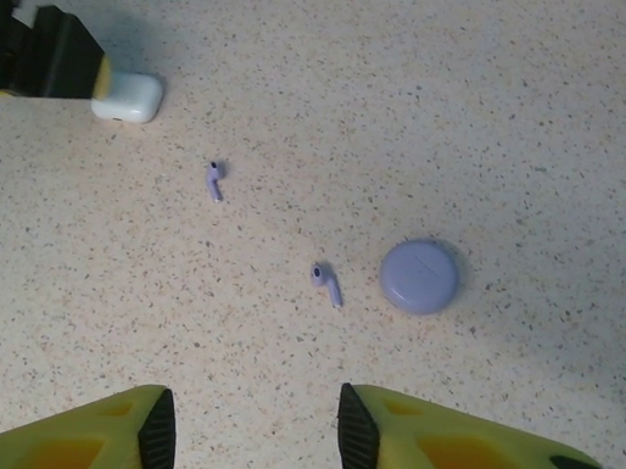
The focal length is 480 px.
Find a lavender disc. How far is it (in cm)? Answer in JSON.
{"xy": [419, 275], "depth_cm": 30.2}
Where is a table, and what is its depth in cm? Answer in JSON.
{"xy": [491, 68], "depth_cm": 37.3}
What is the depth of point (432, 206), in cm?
33.9
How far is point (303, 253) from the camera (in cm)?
34.2
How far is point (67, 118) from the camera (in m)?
0.429
